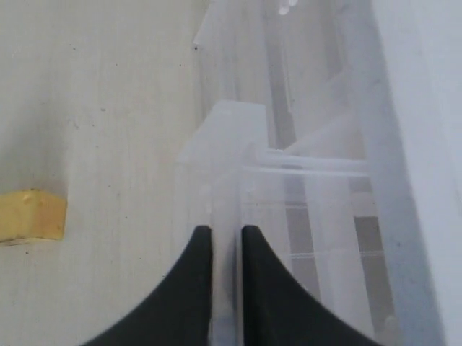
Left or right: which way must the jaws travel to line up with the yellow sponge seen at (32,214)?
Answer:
left
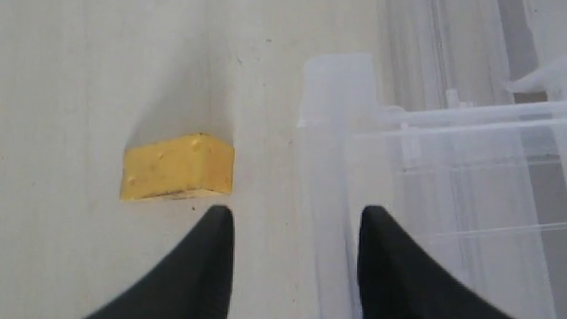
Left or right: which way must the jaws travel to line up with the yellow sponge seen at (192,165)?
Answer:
left
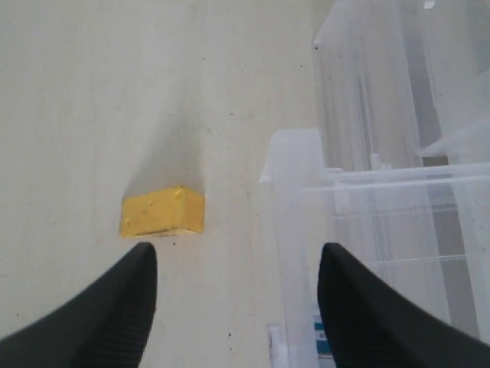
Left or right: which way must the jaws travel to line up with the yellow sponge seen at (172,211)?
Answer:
left
